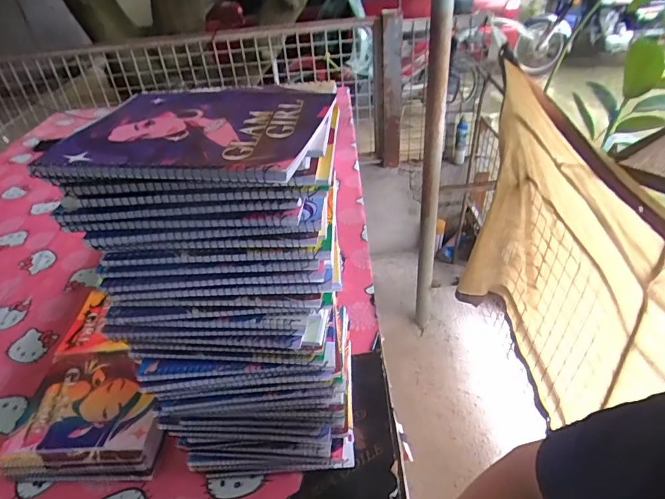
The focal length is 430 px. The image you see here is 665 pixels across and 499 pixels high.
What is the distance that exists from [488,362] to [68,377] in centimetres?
153.8

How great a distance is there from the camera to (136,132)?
339 millimetres

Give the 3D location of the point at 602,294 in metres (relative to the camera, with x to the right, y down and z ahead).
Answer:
(0.727, 0.120, 1.155)

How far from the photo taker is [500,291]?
1.829 meters

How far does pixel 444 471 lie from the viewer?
147.2 cm

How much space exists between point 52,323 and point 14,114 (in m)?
1.620

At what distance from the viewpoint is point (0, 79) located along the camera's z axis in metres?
1.905

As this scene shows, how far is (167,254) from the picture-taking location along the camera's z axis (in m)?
0.364

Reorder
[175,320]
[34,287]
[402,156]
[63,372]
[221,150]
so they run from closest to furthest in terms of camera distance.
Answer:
[221,150] → [175,320] → [63,372] → [34,287] → [402,156]

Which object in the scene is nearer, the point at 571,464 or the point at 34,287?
the point at 571,464

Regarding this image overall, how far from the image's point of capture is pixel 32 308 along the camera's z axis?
2.919ft

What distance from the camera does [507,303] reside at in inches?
70.27

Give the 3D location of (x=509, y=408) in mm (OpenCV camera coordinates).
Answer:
(646, 580, 1570)

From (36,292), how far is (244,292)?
790mm

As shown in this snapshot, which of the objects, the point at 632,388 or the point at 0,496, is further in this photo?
the point at 632,388

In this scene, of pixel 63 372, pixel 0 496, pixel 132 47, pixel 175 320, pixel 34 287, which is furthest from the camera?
pixel 132 47

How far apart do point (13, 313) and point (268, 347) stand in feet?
2.473

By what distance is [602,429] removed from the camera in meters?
0.335

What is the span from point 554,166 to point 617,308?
19.88 inches

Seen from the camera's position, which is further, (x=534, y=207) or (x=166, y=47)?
(x=166, y=47)

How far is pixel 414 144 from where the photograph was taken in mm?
2145

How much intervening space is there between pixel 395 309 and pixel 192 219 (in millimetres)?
1858

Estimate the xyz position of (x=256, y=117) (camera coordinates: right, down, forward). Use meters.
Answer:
(-0.061, -0.106, 0.345)
